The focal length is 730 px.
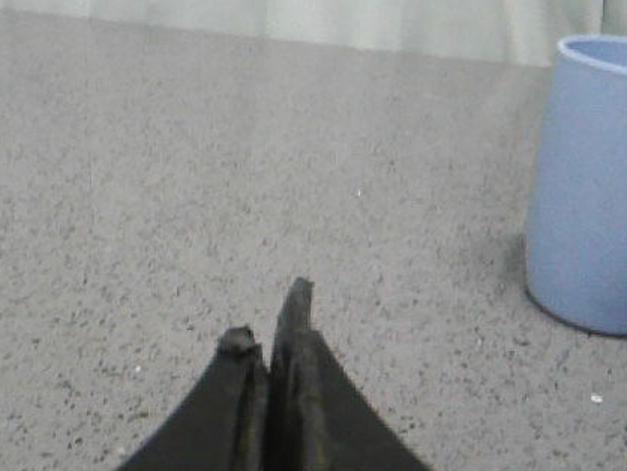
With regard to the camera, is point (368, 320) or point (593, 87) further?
point (368, 320)

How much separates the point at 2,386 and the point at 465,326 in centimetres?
17.4

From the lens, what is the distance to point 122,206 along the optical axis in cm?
36.1

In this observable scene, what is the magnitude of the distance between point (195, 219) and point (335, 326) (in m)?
0.105

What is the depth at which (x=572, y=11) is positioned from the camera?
2.482ft

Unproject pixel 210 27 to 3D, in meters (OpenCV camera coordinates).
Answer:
(-0.107, -0.216, 0.756)

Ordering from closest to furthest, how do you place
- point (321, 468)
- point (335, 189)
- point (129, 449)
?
point (321, 468) → point (129, 449) → point (335, 189)

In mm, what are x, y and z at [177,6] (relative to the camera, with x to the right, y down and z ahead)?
(-139, -235, 744)

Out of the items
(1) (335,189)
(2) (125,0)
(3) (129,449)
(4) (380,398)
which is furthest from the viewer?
(2) (125,0)

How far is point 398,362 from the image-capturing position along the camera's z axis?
272 mm

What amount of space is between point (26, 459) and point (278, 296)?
4.81 inches

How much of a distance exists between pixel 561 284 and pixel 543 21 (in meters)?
0.541

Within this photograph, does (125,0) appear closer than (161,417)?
No

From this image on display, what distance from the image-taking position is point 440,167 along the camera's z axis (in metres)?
0.466

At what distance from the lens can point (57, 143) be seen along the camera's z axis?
42.8 cm

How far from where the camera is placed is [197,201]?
377mm

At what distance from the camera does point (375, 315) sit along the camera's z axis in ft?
0.979

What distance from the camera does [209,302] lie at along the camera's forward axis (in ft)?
0.958

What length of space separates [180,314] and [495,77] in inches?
20.47

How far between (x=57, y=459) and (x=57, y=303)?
0.272 feet

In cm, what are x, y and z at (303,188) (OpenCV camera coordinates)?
(-0.5, -2.6, 41.0)

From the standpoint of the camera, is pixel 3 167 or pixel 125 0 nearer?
pixel 3 167

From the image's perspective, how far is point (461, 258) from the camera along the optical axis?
353 mm
